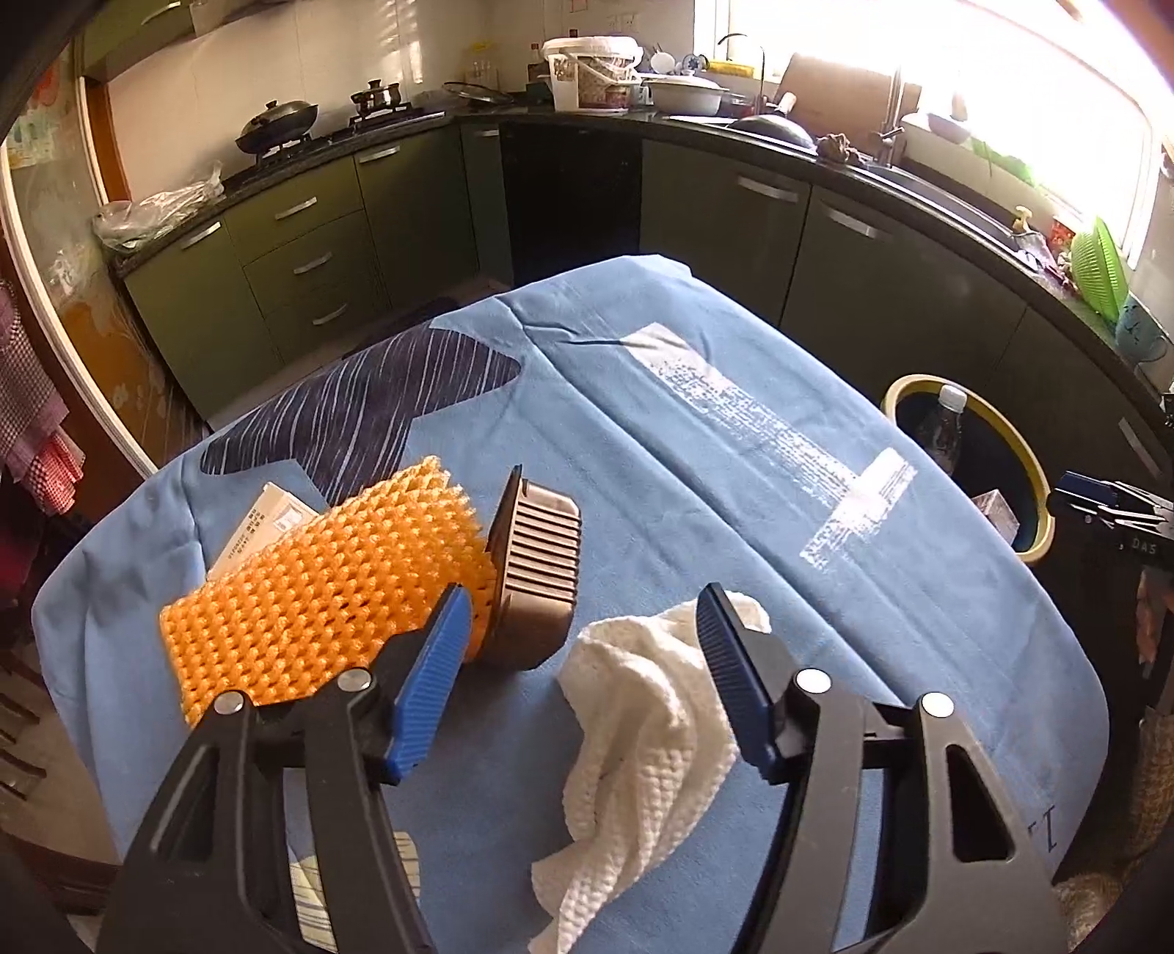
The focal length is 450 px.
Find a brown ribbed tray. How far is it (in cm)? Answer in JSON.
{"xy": [536, 531], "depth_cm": 15.0}
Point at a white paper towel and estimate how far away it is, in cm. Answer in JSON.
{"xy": [658, 750], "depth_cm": 12.0}
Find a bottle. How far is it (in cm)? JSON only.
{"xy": [939, 432], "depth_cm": 37.2}
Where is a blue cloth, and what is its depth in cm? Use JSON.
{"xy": [706, 448], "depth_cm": 25.0}
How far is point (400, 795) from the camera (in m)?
0.140
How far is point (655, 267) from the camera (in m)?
0.354
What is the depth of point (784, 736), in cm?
6.3
